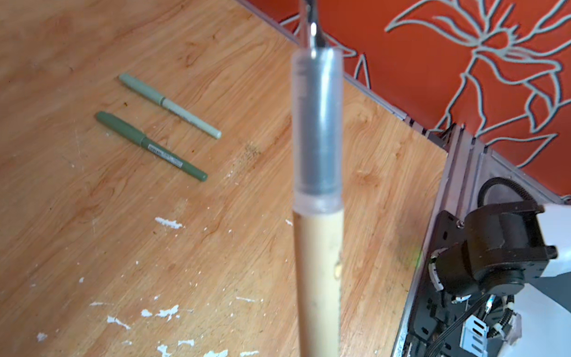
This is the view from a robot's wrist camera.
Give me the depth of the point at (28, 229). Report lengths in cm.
roughly 32.0 cm
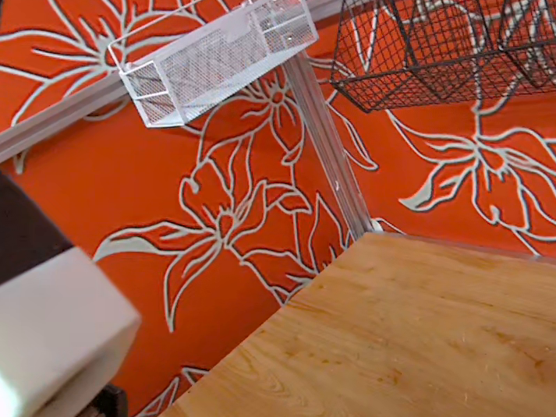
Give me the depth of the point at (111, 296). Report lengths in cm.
roughly 11.0 cm
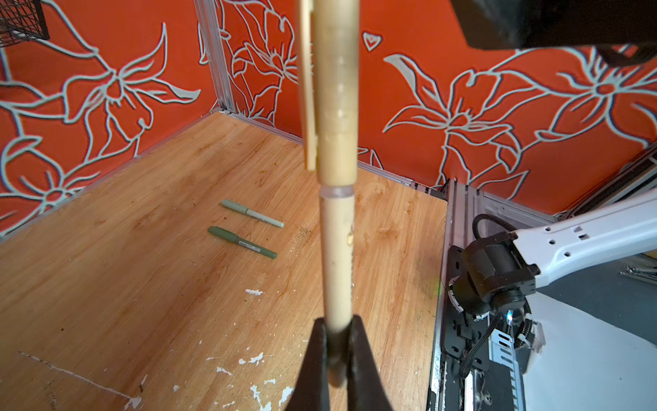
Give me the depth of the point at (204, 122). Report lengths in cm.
roughly 66.8 cm
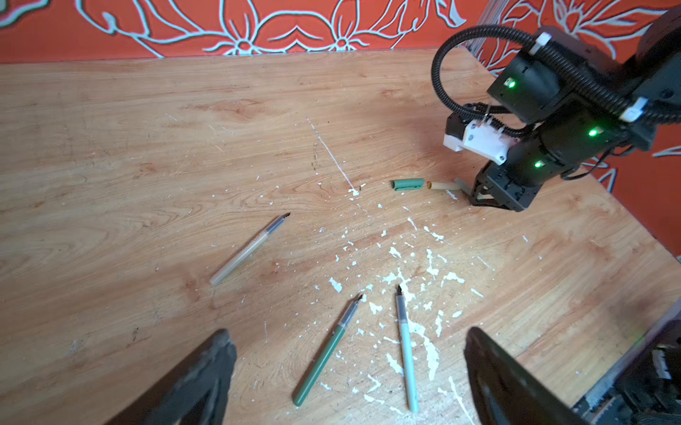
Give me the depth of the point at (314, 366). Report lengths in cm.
roughly 25.3 cm
